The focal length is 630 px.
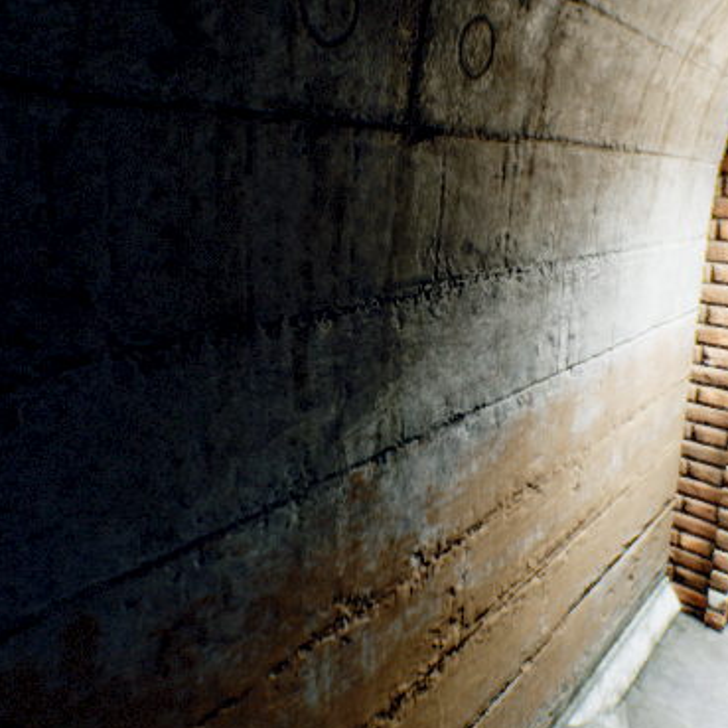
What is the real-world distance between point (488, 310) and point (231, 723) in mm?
978

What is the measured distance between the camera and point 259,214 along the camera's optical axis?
101 centimetres

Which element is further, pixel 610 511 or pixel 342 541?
pixel 610 511

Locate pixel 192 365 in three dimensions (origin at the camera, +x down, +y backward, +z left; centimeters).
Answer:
(0, -100, 25)

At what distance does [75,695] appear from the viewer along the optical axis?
1.00 metres

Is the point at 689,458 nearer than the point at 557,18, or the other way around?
the point at 557,18

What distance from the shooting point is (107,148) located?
0.83 m

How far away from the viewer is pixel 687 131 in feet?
7.06

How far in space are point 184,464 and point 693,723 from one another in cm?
261

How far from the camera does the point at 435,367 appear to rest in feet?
4.66

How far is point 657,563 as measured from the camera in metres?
3.05

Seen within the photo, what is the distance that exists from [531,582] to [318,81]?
1652mm

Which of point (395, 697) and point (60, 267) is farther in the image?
point (395, 697)

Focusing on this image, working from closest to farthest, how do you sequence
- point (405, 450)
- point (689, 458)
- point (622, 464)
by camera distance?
point (405, 450)
point (622, 464)
point (689, 458)

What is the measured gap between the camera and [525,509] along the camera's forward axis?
1886 millimetres

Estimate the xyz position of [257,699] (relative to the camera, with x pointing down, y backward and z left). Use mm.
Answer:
(608, -1255, 182)

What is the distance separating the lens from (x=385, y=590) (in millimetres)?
1466

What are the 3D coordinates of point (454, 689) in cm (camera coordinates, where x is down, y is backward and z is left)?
(89, -179, -26)

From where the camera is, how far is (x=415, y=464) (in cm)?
144

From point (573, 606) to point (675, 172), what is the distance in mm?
1675

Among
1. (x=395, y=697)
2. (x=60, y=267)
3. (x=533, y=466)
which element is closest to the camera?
(x=60, y=267)

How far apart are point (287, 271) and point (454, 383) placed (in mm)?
573

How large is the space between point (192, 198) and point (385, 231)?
1.33 ft
